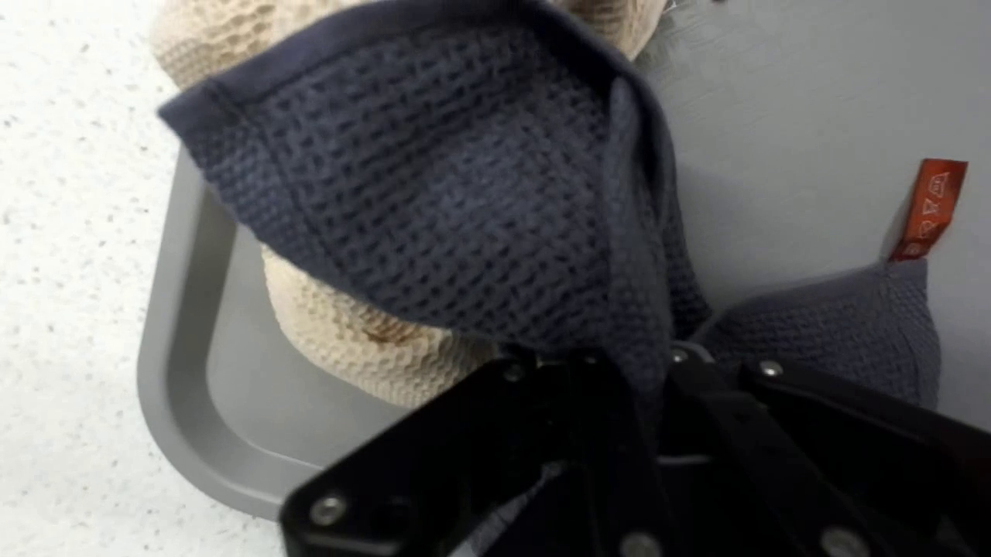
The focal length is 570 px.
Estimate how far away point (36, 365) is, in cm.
23.9
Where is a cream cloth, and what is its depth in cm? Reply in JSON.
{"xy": [348, 333], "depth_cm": 18.7}
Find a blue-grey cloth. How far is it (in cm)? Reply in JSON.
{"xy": [464, 185], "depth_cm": 12.5}
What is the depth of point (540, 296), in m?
0.12
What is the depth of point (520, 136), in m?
0.13
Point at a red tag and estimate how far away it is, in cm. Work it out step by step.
Position in the image: (930, 204)
Edges: (914, 259), (946, 159)
Apparent size = sqrt((946 - 914)**2 + (259 - 159)**2) = 105 px
Actual size ~ 3.9 cm
Distance from the camera = focal length * actual size / apparent size = 570 * 3.9 / 105 = 21.2 cm
